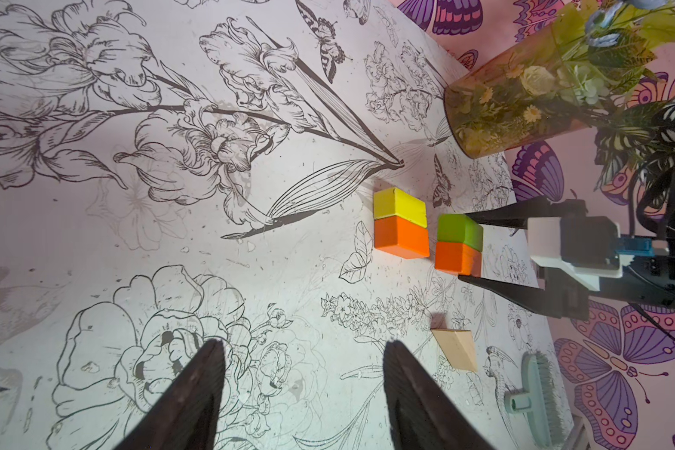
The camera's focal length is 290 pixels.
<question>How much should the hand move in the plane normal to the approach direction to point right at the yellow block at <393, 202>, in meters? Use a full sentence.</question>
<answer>In the gripper frame, pointing the fingers straight at the yellow block at <393, 202> calls for a shift of 0.09m to the right and 0.06m down.</answer>
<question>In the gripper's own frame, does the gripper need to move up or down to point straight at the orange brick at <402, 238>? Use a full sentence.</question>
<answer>For pointing at the orange brick at <402, 238>, the required vertical shift in the gripper's own frame is down.</answer>
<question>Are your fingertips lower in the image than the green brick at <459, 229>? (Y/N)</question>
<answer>Y.</answer>
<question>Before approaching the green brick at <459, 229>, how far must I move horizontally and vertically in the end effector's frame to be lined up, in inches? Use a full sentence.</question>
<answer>The sideways and vertical offset from the gripper's axis to the green brick at <459, 229> is 7in to the right and 4in down.</answer>
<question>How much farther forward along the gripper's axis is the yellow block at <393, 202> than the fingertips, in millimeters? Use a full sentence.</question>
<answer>To be level with the yellow block at <393, 202>, the gripper must still advance 206mm.</answer>
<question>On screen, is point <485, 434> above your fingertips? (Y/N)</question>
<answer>N.</answer>
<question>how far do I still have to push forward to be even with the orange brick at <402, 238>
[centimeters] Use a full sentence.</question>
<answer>Moving straight along its axis, the tool tip reaches the level of the orange brick at <402, 238> after 18cm.</answer>
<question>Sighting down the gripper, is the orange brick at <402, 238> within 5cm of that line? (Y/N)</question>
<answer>N</answer>
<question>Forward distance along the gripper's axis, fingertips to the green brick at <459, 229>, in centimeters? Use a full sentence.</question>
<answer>The fingertips would come level with the green brick at <459, 229> after a forward move of 21cm.</answer>
